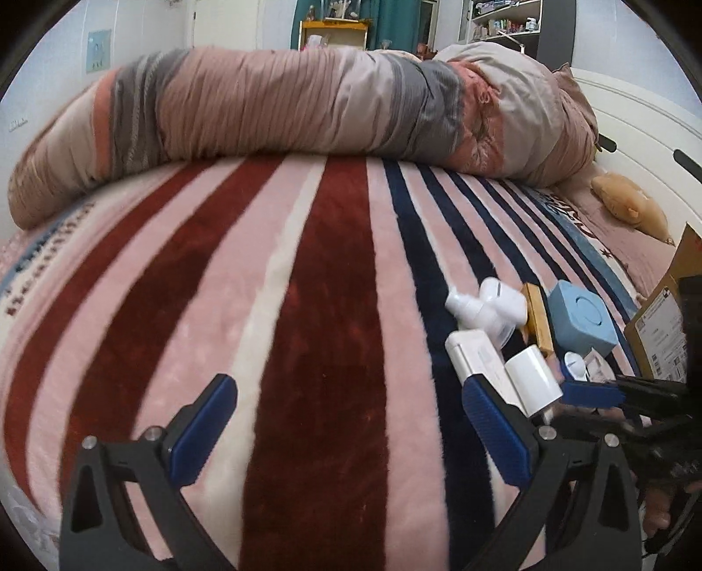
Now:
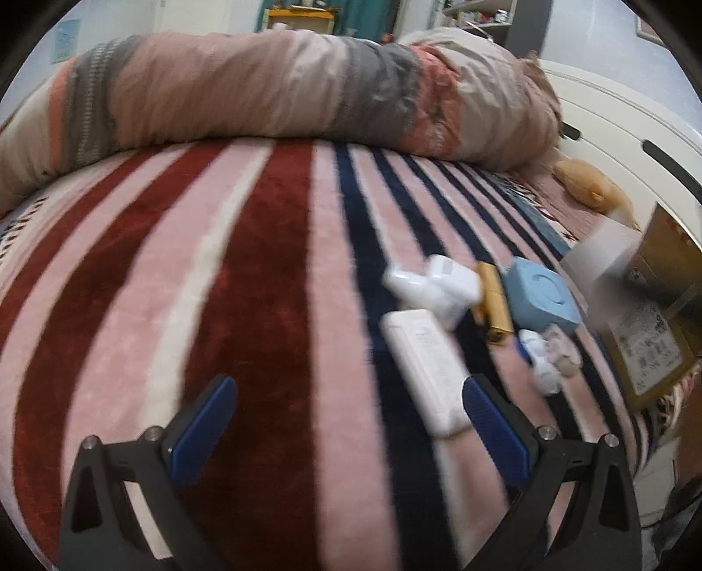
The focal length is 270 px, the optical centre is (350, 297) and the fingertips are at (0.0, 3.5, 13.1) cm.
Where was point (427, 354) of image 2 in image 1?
[485, 371]
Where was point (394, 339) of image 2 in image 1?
[457, 357]
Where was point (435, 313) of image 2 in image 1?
[488, 334]
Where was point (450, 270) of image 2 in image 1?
[501, 292]
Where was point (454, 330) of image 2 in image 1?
[504, 349]
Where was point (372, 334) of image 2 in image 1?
[434, 352]
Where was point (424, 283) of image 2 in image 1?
[479, 305]
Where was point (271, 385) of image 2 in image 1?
[344, 396]
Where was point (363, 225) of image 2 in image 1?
[419, 247]
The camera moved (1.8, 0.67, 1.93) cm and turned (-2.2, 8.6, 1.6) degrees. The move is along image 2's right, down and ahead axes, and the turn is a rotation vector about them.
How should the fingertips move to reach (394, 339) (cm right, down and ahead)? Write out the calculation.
In image 1: (457, 357)
Lens distortion: too large to triangulate
Estimated depth ~ 16.7 cm
Right of the camera = (x - centre x) * depth / focal length = (394 - 350) * 16.7 / 270 = 2.7 cm
Down from the camera = (y - centre y) * depth / focal length = (339 - 297) * 16.7 / 270 = 2.6 cm
From the fingertips = (right, down, depth) - fingertips = (2.7, 2.6, 16.7) - (0.0, 3.5, 13.1) = (2.7, -0.9, 3.6) cm
If I closed now, would that point be between the fingertips? no
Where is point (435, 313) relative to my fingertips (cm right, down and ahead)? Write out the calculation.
In image 1: (488, 334)
Lens distortion: too large to triangulate
Estimated depth ~ 19.3 cm
Right of the camera ~ 6.3 cm
Down from the camera ~ 1.2 cm
From the fingertips = (right, down, depth) - fingertips = (6.3, 1.2, 19.3) - (0.0, 3.5, 13.1) = (6.3, -2.3, 6.2) cm
If I closed now, would that point be between the fingertips? no
